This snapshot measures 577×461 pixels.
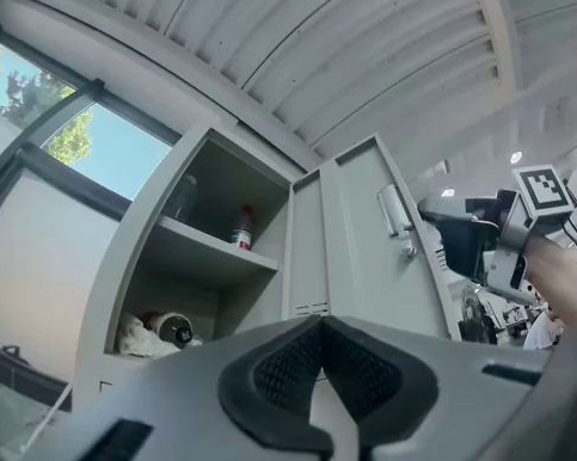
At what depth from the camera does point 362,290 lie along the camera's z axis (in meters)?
0.24

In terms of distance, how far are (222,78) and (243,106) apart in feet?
0.92

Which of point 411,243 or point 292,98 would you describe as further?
point 292,98

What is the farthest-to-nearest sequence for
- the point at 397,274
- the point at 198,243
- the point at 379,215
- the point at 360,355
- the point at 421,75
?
the point at 421,75 → the point at 198,243 → the point at 379,215 → the point at 397,274 → the point at 360,355

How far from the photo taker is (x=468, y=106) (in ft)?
2.73

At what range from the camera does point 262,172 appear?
1.506ft

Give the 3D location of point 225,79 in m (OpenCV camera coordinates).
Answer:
(-0.482, -1.044, 1.044)

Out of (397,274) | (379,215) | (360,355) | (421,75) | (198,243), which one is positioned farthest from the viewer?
(421,75)

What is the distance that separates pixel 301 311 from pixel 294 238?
0.511 feet

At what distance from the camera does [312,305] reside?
285 millimetres

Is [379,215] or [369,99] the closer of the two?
[379,215]

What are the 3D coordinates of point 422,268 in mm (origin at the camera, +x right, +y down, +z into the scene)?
(174, 51, 194)

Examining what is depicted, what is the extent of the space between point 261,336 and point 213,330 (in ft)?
1.95

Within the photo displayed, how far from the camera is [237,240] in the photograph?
0.52 meters

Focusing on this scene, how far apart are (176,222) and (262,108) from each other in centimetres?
129.8

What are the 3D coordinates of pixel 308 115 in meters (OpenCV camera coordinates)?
(0.134, -0.913, 1.282)

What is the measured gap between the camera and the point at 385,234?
254 millimetres

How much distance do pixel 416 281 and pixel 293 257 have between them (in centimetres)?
23.3

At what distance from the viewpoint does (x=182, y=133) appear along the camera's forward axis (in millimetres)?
1127

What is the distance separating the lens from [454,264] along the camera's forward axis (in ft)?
0.61

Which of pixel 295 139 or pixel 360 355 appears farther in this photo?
pixel 295 139

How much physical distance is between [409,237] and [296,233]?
23.0 cm

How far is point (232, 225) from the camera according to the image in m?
0.65
